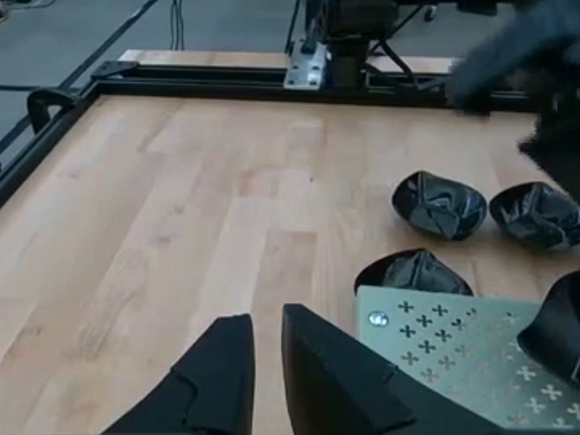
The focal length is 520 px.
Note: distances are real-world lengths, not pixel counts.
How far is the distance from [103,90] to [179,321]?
48.2 centimetres

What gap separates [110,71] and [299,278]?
1.721 ft

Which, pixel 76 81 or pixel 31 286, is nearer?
pixel 31 286

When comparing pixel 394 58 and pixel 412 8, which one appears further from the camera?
pixel 412 8

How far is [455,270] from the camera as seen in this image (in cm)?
49.2

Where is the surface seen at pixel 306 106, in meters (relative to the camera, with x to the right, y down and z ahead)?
(0.020, -0.154, 0.739)

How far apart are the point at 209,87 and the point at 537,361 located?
2.028 ft

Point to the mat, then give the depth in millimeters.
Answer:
(468,349), 250 millimeters

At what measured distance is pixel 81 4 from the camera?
4154 millimetres

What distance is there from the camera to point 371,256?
0.501 m

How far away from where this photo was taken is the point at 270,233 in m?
0.522

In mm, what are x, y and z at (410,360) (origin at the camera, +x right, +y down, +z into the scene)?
(53, 65, 243)

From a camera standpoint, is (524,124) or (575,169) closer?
(575,169)

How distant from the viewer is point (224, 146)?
2.146 feet

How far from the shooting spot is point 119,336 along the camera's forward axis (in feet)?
1.348

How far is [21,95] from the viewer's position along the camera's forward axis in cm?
281.2

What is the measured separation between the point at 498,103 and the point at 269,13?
3.256 metres

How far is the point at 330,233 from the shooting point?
52.5 cm
